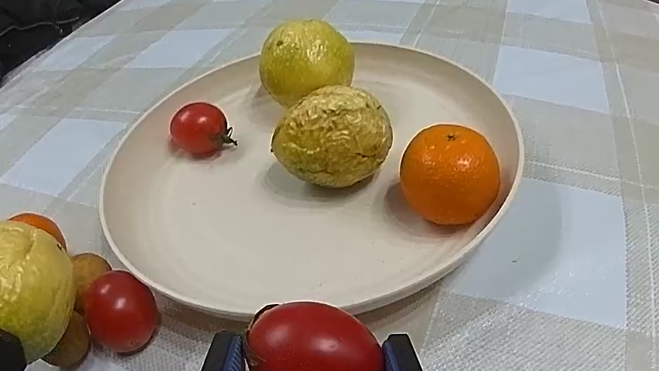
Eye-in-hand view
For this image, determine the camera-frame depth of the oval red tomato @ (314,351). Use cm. Approximately 10.8 cm.
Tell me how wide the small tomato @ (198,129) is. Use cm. 3.4 cm or so.
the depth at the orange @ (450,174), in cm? Looks like 17.8 cm.
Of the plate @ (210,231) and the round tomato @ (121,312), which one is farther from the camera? The plate is the more distant one.
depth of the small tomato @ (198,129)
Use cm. About 24.5 cm from the camera.
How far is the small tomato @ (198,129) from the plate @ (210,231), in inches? 2.4 in or so.
